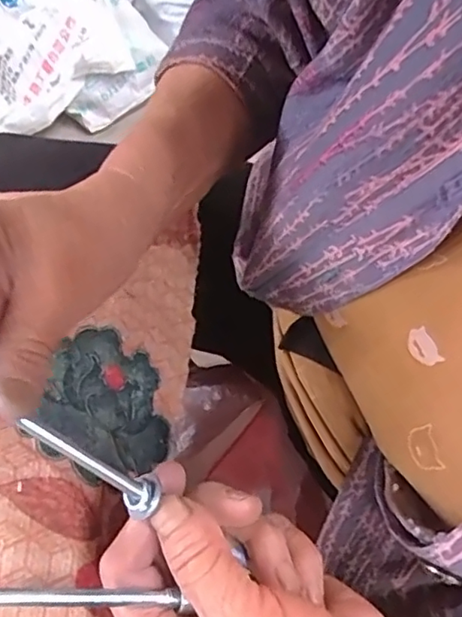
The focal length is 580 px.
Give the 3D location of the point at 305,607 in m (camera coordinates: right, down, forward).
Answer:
(0.025, 0.106, 0.205)

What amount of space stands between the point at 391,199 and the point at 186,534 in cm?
14.9

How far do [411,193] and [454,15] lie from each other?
61mm

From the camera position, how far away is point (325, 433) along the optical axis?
0.331 m

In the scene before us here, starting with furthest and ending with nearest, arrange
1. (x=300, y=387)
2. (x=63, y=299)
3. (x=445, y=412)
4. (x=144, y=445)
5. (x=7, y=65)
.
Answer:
(x=7, y=65) > (x=300, y=387) > (x=144, y=445) > (x=445, y=412) > (x=63, y=299)

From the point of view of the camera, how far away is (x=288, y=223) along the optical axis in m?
0.268

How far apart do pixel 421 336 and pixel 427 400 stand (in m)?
0.027

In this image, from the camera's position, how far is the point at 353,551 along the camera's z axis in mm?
284

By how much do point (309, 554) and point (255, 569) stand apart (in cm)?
2.3

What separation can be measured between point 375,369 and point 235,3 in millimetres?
228

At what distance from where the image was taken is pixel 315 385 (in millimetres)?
337

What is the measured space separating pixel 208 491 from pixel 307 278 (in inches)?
4.42

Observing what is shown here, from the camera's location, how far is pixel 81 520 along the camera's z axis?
0.258 m

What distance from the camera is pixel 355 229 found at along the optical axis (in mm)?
252

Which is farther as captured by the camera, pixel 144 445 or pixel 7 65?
pixel 7 65

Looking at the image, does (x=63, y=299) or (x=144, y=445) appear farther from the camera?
(x=144, y=445)

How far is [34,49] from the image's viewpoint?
4.339 ft

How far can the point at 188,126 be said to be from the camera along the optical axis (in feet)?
0.987

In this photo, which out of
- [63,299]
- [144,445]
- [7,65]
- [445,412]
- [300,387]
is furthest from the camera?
[7,65]

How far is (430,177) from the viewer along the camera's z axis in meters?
0.221

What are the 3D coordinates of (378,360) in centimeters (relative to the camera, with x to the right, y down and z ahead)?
(6.6, 2.5, 27.4)

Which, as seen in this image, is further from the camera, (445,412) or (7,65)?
(7,65)

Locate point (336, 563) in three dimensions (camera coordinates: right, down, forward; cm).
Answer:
(5.0, 12.4, 28.5)
